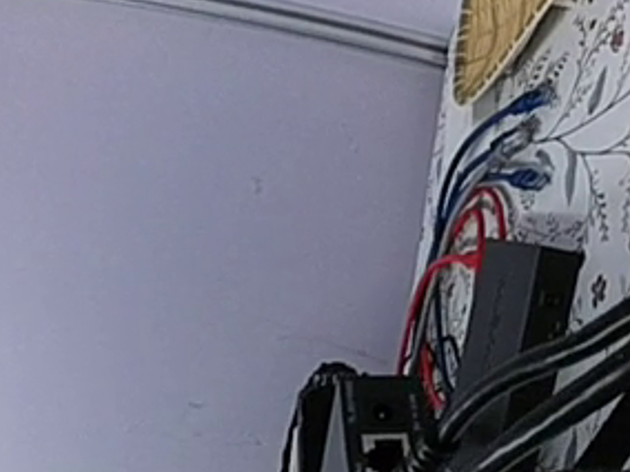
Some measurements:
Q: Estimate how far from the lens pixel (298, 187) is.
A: about 0.836 meters
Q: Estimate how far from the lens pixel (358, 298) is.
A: about 0.830 meters
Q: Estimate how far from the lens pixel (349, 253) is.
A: about 0.835 meters
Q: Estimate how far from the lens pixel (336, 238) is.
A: about 0.835 meters
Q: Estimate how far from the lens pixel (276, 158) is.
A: about 0.837 meters
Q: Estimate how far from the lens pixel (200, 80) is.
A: about 0.835 meters
